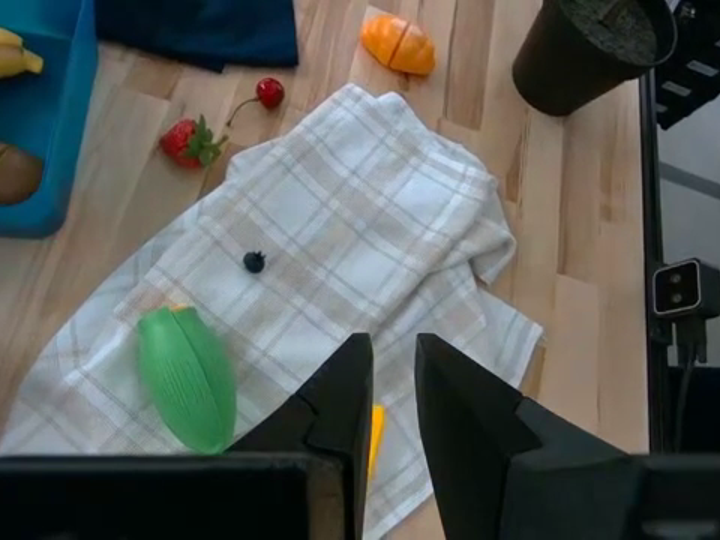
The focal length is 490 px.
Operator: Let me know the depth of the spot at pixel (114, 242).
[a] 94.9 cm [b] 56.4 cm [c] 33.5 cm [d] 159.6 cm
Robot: [c]
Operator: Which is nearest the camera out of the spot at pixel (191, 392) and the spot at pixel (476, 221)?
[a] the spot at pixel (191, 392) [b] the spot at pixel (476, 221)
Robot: [a]
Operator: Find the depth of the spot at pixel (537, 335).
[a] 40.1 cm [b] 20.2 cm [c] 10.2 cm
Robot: [a]
